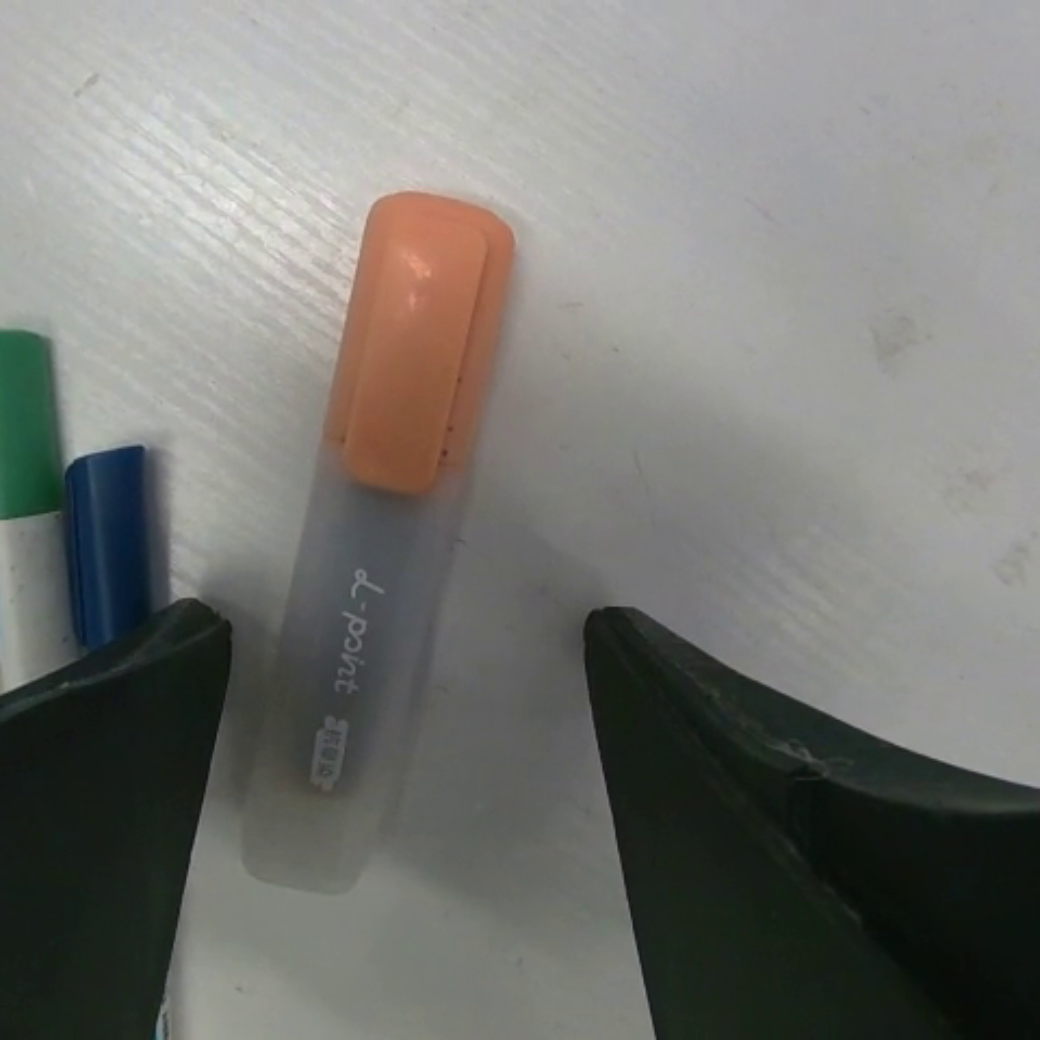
Operator: Estimate the camera's range to the blue cap at (109, 540). Reply in plain English.
Robot: Looks like 14 cm.
Operator: Do you know how wide the orange cap at (427, 302) is? Reply in plain English.
Robot: Somewhere near 2 cm.
Operator: Give me the longest visible dimension of the orange cap at (427, 302). Reply in plain English.
Robot: I make the orange cap at (427, 302) about 5 cm.
